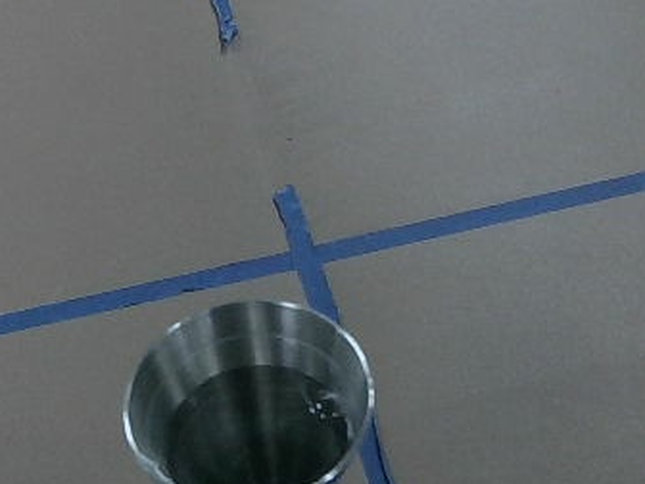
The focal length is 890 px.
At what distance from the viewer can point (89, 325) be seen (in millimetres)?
331

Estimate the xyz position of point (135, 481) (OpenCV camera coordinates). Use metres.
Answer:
(-0.061, 0.078, 0.286)

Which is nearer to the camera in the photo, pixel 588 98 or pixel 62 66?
pixel 588 98

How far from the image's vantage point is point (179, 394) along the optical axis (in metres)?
0.184

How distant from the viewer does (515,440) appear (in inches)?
11.48

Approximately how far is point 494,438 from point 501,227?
0.097 m

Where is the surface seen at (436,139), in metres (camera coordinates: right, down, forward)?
(0.050, -0.045, 0.397)

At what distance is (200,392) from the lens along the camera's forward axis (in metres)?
0.186

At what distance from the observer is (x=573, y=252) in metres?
0.348

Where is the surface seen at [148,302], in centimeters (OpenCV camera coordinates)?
(-6.7, 2.3, 33.8)

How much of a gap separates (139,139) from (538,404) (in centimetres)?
21.3

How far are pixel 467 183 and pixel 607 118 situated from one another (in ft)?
0.246

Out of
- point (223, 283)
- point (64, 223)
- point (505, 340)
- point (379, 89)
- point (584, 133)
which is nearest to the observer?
point (505, 340)

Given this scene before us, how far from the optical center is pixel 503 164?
38.4 centimetres

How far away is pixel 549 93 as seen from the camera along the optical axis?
41.5cm

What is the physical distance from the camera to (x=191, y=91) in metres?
0.429

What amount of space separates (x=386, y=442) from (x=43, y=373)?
12.6 cm

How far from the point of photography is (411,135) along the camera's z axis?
15.74 inches

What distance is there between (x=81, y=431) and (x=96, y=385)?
0.019 meters

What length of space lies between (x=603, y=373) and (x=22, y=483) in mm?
199

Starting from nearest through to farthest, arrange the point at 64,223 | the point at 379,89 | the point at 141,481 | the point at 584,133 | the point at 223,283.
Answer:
the point at 141,481 → the point at 223,283 → the point at 64,223 → the point at 584,133 → the point at 379,89

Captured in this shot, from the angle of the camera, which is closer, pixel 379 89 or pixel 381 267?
pixel 381 267

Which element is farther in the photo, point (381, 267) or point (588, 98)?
point (588, 98)
